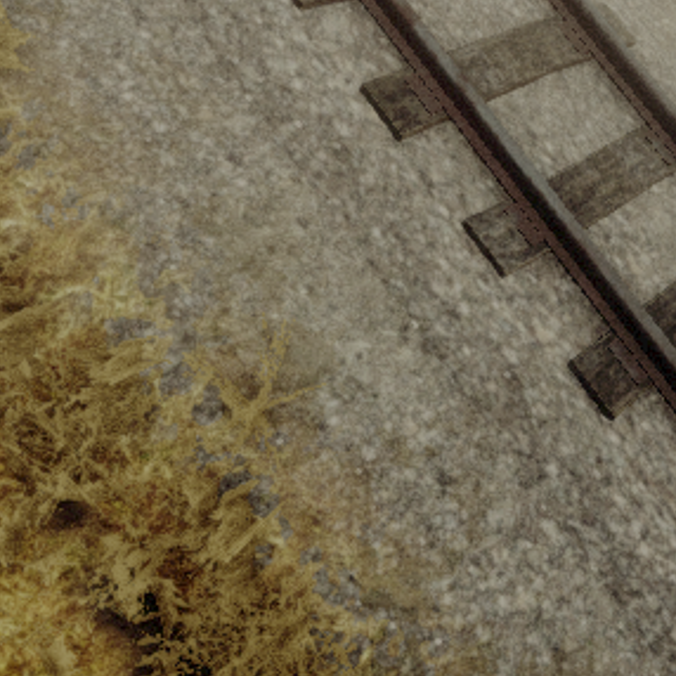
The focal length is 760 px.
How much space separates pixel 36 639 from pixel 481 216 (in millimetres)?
3012

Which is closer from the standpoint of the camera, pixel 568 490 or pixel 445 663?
pixel 445 663

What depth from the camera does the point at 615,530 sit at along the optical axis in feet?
12.5

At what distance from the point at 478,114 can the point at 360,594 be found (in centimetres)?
273

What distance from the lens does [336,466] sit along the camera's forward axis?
3629 millimetres

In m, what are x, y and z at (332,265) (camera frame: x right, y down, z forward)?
(-0.01, -0.38, 4.04)

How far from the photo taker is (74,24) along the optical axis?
4.16m

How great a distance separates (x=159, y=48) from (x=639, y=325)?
3.05m

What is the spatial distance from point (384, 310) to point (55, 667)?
7.24ft

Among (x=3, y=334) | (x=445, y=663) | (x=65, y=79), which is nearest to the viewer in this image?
(x=445, y=663)

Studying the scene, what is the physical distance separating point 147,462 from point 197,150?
162 cm

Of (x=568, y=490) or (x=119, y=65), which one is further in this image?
(x=119, y=65)

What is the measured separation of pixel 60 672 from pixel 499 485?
2.15 m

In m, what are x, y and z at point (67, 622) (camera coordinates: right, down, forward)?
(-1.14, 1.22, 3.37)

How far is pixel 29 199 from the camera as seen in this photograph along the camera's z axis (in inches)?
156

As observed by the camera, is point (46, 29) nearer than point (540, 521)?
No

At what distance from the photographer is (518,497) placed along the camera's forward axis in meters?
3.82

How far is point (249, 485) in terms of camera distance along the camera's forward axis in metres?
3.54

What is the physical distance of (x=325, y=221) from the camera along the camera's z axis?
163 inches

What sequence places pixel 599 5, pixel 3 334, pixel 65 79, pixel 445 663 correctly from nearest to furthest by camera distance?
pixel 445 663 → pixel 3 334 → pixel 65 79 → pixel 599 5

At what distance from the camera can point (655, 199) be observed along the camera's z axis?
494cm

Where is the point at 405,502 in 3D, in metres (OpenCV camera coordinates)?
(0.34, 0.79, 3.62)

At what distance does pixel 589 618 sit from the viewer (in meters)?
3.67
